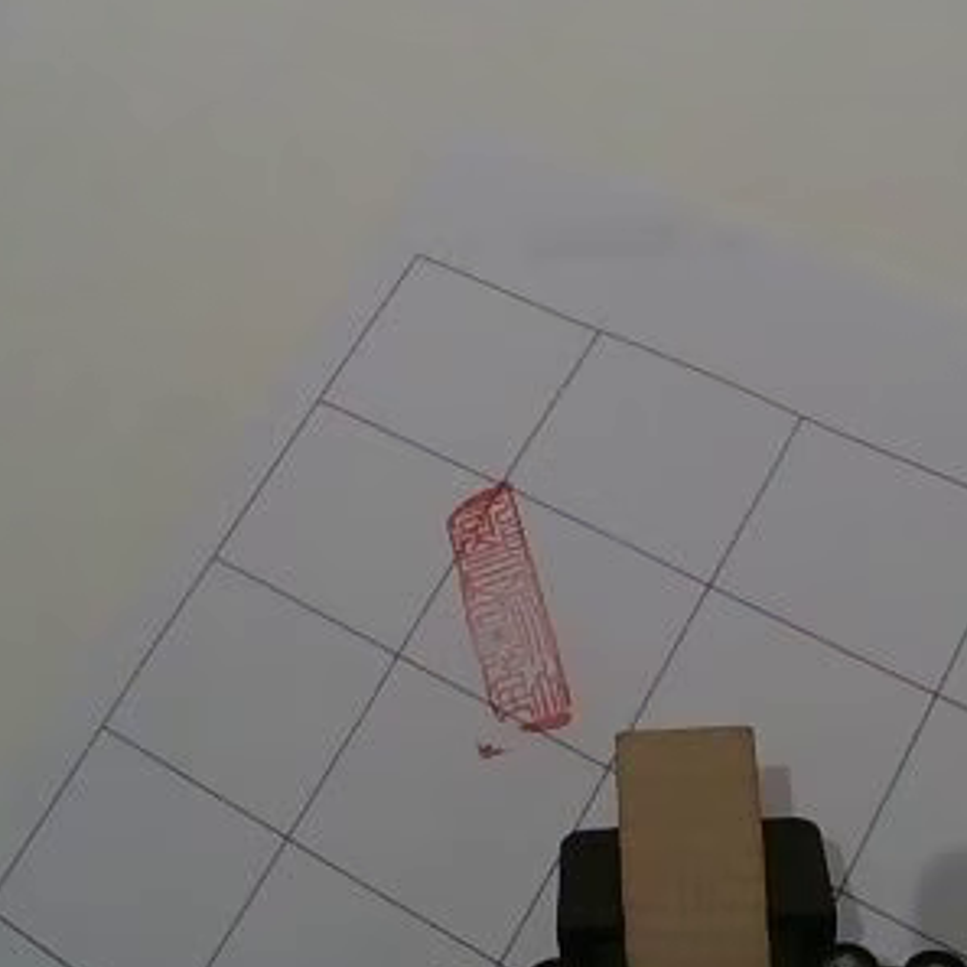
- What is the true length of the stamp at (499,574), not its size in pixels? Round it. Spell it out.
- four centimetres
